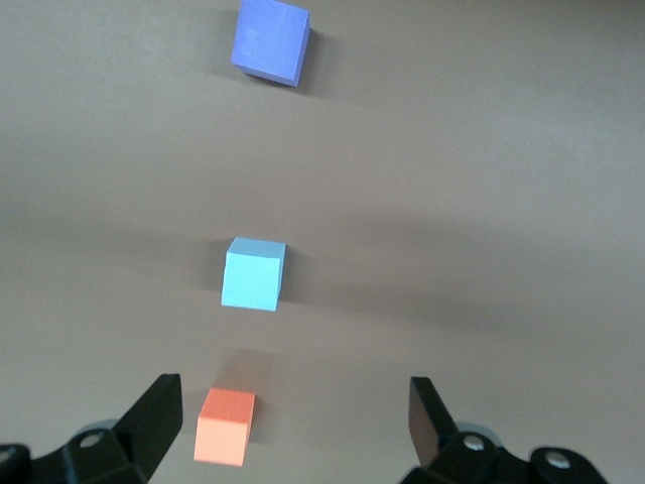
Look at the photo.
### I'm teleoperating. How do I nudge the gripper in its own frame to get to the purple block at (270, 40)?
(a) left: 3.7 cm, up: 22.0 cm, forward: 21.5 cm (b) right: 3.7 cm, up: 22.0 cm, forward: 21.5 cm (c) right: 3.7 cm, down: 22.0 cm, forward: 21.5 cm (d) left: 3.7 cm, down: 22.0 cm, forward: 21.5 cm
a

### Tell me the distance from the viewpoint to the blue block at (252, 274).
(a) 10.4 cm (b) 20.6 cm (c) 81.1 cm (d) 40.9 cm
d

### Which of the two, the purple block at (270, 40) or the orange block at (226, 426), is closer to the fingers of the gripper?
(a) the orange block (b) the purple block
b

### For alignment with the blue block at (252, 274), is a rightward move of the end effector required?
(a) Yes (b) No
b

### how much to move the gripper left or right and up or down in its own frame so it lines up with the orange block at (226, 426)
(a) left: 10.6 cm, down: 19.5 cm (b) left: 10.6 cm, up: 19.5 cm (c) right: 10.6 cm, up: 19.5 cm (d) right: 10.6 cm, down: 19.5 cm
a

